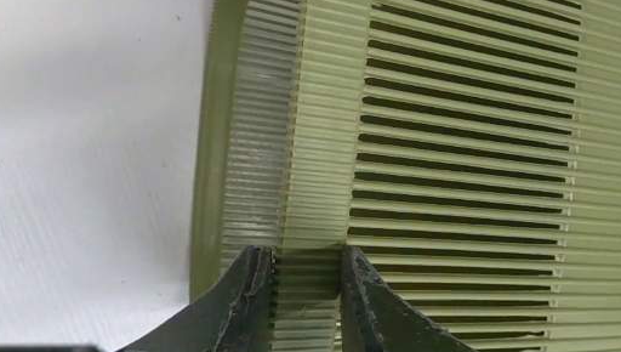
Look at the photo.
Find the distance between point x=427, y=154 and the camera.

0.16 m

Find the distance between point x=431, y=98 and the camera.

0.16 m

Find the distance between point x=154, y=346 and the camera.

0.08 m

